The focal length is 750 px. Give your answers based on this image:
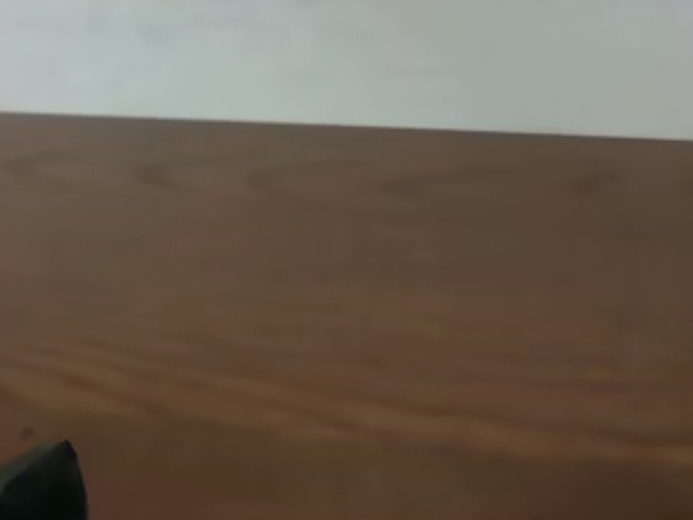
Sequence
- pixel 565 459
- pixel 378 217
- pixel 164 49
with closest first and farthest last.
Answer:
pixel 565 459, pixel 378 217, pixel 164 49

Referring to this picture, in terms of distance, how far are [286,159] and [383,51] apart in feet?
0.379

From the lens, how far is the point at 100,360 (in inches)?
15.79

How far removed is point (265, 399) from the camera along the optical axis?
1.193 feet

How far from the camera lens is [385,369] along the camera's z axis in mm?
372

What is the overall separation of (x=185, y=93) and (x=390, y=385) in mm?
398

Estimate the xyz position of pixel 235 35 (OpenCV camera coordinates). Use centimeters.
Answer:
(-8.9, -18.5, 62.2)

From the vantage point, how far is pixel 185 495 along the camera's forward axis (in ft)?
1.049

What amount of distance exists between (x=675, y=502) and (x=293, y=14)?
46.1 cm

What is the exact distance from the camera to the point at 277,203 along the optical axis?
0.529 metres

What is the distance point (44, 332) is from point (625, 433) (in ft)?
1.002

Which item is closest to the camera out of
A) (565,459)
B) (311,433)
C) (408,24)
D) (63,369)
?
(565,459)

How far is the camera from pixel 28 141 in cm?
66.5

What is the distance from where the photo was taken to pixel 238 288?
444 mm

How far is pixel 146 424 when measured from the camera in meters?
0.358

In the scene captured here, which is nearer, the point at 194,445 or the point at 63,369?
the point at 194,445

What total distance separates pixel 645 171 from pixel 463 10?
183mm

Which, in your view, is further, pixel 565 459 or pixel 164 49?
pixel 164 49

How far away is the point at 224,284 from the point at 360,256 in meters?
0.081

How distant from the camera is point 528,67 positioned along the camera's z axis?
0.562 metres

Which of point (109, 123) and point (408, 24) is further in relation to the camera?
point (109, 123)

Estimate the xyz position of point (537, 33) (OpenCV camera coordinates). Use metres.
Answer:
(0.145, -0.172, 0.546)

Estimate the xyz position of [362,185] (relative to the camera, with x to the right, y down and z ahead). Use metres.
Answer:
(0.013, -0.054, 0.542)
